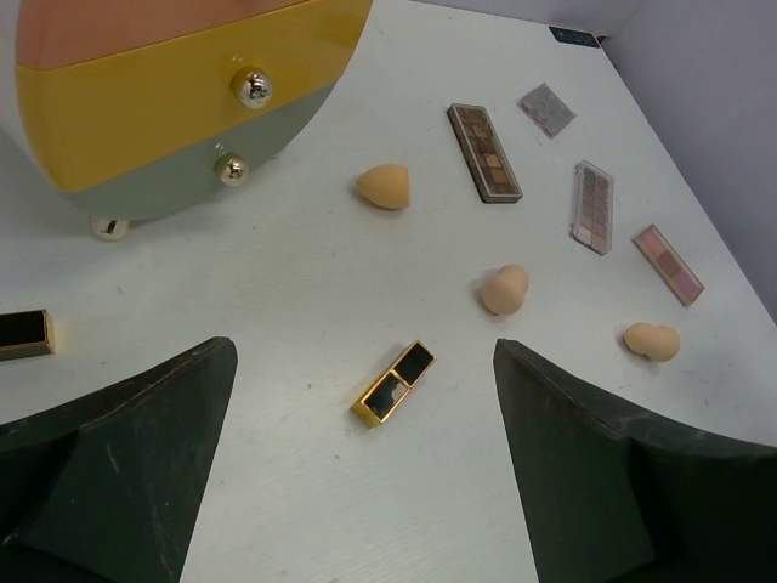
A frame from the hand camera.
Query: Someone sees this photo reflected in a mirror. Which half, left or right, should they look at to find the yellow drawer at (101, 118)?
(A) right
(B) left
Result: A
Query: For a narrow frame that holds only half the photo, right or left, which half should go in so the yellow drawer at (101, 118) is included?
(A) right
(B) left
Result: B
